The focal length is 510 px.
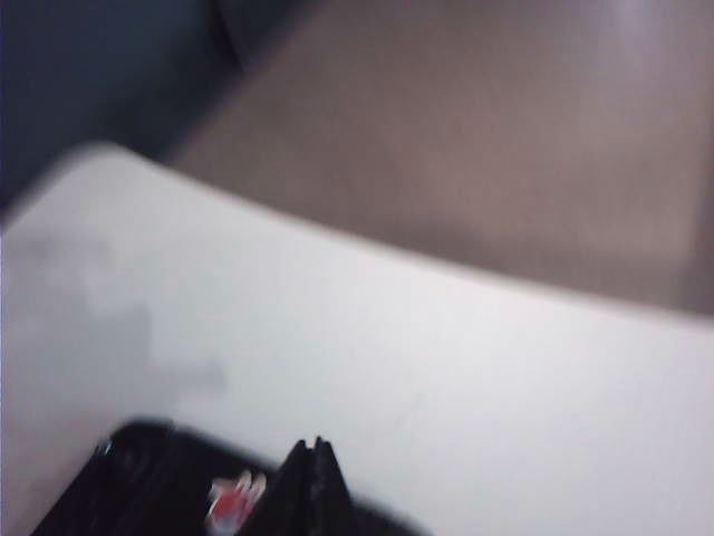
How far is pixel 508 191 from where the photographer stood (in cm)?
147.7

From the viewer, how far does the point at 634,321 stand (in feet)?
1.157

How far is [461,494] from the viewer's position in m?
0.301

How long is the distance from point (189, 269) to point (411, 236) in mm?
1035

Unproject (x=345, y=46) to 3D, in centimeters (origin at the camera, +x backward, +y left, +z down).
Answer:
(-203.1, 7.2, -87.7)

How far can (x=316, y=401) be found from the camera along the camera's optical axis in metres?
0.346

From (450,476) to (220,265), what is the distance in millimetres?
247

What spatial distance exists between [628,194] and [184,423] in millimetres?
1408

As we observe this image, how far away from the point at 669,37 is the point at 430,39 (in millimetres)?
853

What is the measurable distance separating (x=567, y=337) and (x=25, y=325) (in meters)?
0.421

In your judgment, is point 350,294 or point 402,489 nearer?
point 402,489

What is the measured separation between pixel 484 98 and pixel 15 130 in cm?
137.9

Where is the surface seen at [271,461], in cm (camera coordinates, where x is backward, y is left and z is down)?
(-32.5, 5.9, 12.5)

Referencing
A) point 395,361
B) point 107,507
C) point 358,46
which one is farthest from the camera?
point 358,46

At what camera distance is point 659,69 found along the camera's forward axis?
1.715 m

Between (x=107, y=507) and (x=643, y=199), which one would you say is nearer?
(x=107, y=507)

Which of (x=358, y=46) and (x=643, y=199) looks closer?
(x=643, y=199)

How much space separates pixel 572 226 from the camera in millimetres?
1378

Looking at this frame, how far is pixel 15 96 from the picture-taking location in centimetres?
121.7

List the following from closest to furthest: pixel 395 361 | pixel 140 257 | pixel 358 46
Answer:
pixel 395 361, pixel 140 257, pixel 358 46

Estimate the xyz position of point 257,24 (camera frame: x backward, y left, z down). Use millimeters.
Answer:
(-2038, 425, -968)

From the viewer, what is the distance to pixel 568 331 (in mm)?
355

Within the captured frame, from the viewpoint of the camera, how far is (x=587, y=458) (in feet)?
0.999
